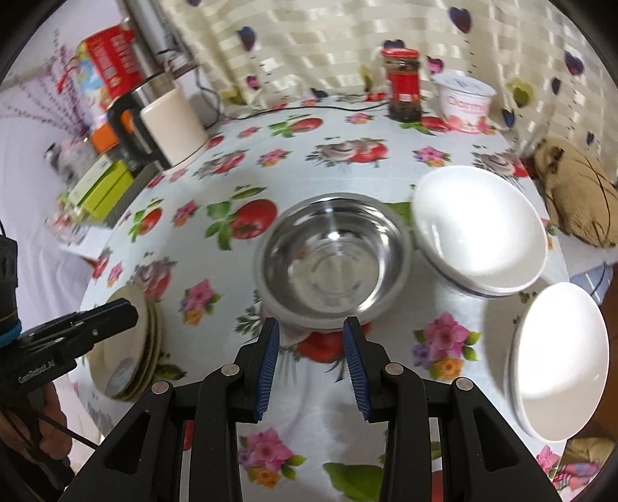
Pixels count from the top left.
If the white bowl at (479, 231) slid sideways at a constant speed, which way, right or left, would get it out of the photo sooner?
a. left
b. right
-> b
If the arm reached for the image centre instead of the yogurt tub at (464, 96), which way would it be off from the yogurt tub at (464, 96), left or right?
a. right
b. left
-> b
